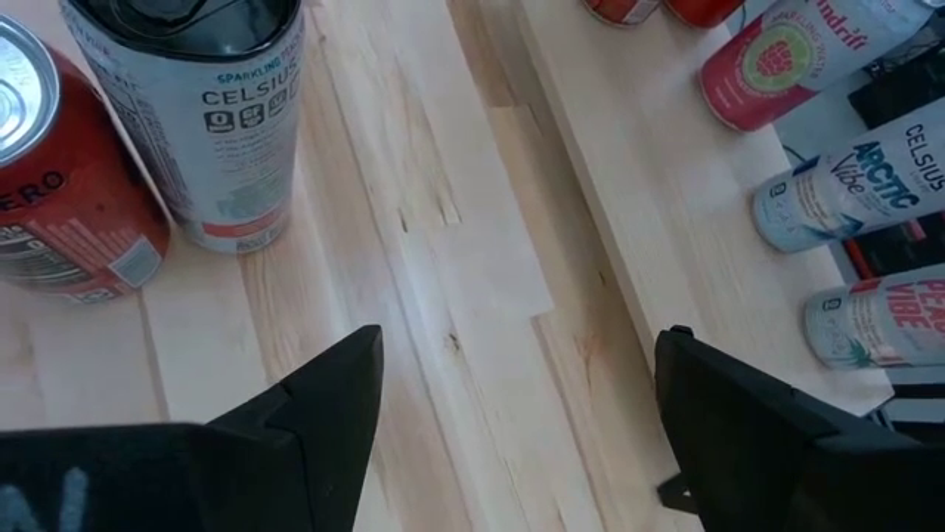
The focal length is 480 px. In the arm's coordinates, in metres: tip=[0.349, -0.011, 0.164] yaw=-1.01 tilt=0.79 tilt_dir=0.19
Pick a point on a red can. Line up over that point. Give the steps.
Red can: at (67, 176)
Going straight down, the gripper lands at: (395, 410)
Error right in the picture ≈ -0.121 m
Error up in the picture ≈ 0.052 m
Picture right, in the arm's axes = (cos(yaw), sin(yaw)) = (cos(-1.01), sin(-1.01)) = (0.532, -0.847)
Picture up, in the arm's axes = (-sin(yaw), cos(yaw)) = (0.847, 0.532)
Move = error right × picture right + error up × picture up = -0.121 × (0.532, -0.847) + 0.052 × (0.847, 0.532) = (-0.020, 0.130) m
Goal = tip + move = (0.349, -0.011) + (-0.020, 0.130) = (0.329, 0.119) m
Distance to move = √((-0.020)² + 0.130²) = 0.132 m
Lined up before the move (within 0.02 m)? 0.132 ≥ 0.02, so no
